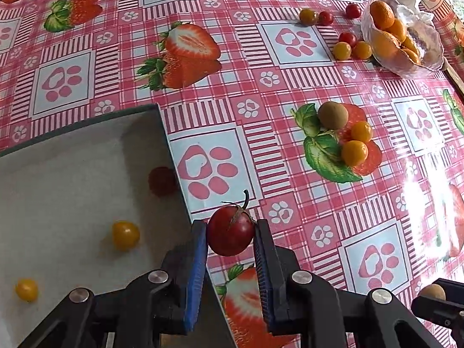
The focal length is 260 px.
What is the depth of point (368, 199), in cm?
21.4
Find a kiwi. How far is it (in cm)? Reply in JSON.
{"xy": [332, 115], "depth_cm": 21.5}
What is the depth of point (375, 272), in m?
0.19
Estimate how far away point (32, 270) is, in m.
0.16
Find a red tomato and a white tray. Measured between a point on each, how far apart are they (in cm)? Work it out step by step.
Red tomato: at (230, 229), depth ≈ 11.1 cm
White tray: at (59, 176), depth ≈ 18.5 cm
Gap across the image ≈ 14.4 cm
Depth gap = 18.5 − 11.1 = 7.4 cm
Total distance = √(gap across the image² + depth gap²) = √(14.4² + 7.4²) = 16.2 cm
